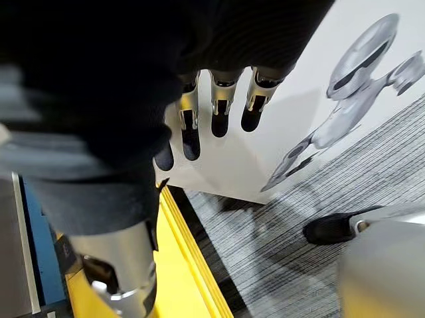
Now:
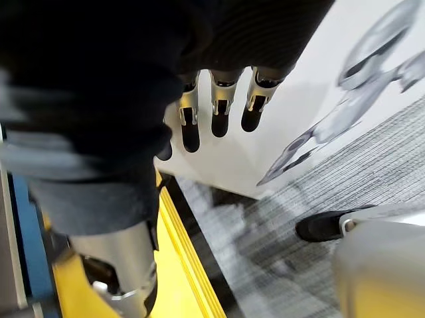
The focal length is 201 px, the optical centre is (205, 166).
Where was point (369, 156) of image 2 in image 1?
[373, 158]
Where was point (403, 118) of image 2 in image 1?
[404, 118]
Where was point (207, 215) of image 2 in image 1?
[214, 221]
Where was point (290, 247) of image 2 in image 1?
[298, 250]
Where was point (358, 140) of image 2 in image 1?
[361, 142]
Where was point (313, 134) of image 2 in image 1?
[312, 141]
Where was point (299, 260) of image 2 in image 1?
[308, 263]
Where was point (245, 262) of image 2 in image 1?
[254, 266]
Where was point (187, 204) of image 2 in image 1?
[193, 210]
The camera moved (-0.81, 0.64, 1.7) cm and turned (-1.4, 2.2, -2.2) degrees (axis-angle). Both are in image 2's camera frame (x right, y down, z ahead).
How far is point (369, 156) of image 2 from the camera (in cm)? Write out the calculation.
In image 1: (373, 158)
Lens distortion: small
Corrected for the turn = (373, 158) rotated by (1.4, -2.2, 2.2) degrees = (361, 160)
Parallax in x = 361 − 369 = -8 px, too small to triangulate
Estimated depth ≈ 49.3 cm
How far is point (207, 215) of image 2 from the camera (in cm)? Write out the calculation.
In image 1: (214, 221)
Lens distortion: small
Corrected for the turn = (214, 221) rotated by (1.4, -2.2, 2.2) degrees = (204, 216)
Parallax in x = 204 − 207 = -3 px, too small to triangulate
Estimated depth ≈ 63.5 cm
